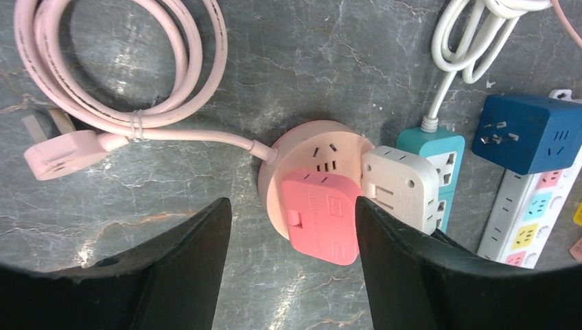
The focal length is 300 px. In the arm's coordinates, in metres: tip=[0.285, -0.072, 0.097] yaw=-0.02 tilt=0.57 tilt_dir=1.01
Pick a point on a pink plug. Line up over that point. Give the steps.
Pink plug: pixel (320, 194)
Spot straight below the gripper: (260, 155)
Gap right in the image ≈ 0.026 m
Gap up in the image ≈ -0.012 m
Image right, in the arm's axes = (cos(yaw), sin(yaw)) = (cos(-0.02), sin(-0.02)) = (1.000, -0.020)
Image up, in the arm's axes = (-sin(yaw), cos(yaw)) = (0.020, 1.000)
Move = gap right × image right + gap up × image up = 0.026 × (1.000, -0.020) + (-0.012) × (0.020, 1.000) = (0.026, -0.013) m
New position = tip + move = (0.285, -0.072) + (0.026, -0.013) = (0.311, -0.085) m
Length of the move = √(0.026² + (-0.013)²) = 0.029 m
Lined up before moving (within 0.02 m)? 0.029 ≥ 0.02, so no
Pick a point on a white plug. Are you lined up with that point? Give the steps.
White plug: pixel (401, 175)
Spot straight below the gripper: (260, 155)
Gap right in the image ≈ 0.081 m
Gap up in the image ≈ -0.006 m
Image right, in the arm's axes = (cos(yaw), sin(yaw)) = (cos(-0.02), sin(-0.02)) = (1.000, -0.020)
Image up, in the arm's axes = (-sin(yaw), cos(yaw)) = (0.020, 1.000)
Move = gap right × image right + gap up × image up = 0.081 × (1.000, -0.020) + (-0.006) × (0.020, 1.000) = (0.081, -0.008) m
New position = tip + move = (0.285, -0.072) + (0.081, -0.008) = (0.366, -0.080) m
Length of the move = √(0.081² + (-0.008)²) = 0.081 m
Lined up (within 0.02 m)? 0.081 ≥ 0.02, so no
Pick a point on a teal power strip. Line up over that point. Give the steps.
Teal power strip: pixel (439, 146)
Spot straight below the gripper: (260, 155)
Gap right in the image ≈ 0.148 m
Gap up in the image ≈ -0.006 m, after correcting for the viewing angle (in raw pixels, the point is above the landing spot)
Image right, in the arm's axes = (cos(yaw), sin(yaw)) = (cos(-0.02), sin(-0.02)) = (1.000, -0.020)
Image up, in the arm's axes = (-sin(yaw), cos(yaw)) = (0.020, 1.000)
Move = gap right × image right + gap up × image up = 0.148 × (1.000, -0.020) + (-0.006) × (0.020, 1.000) = (0.148, -0.009) m
New position = tip + move = (0.285, -0.072) + (0.148, -0.009) = (0.433, -0.081) m
Length of the move = √(0.148² + (-0.009)²) = 0.148 m
Lined up before moving (within 0.02 m)? 0.148 ≥ 0.02, so no
